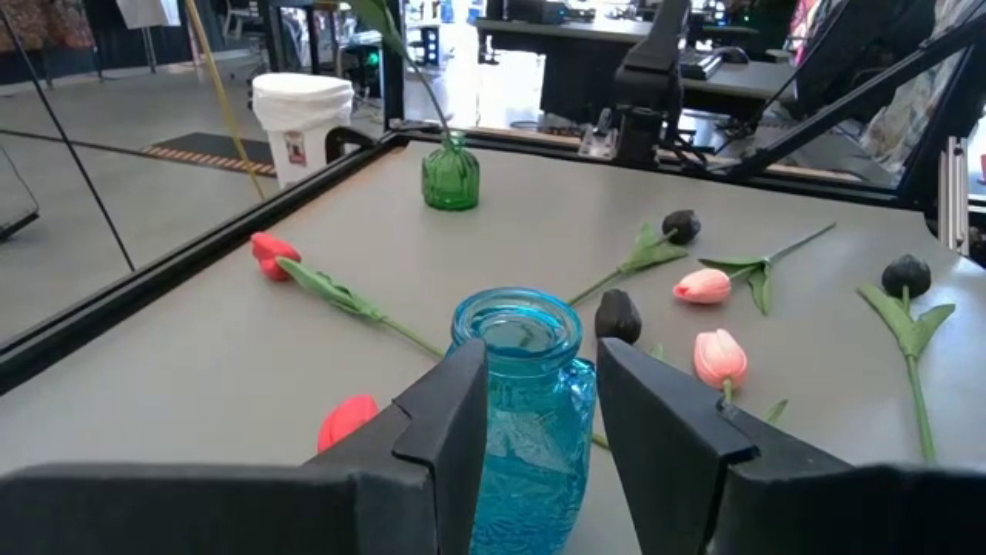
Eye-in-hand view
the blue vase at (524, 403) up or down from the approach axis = down
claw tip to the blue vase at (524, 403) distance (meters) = 0.064
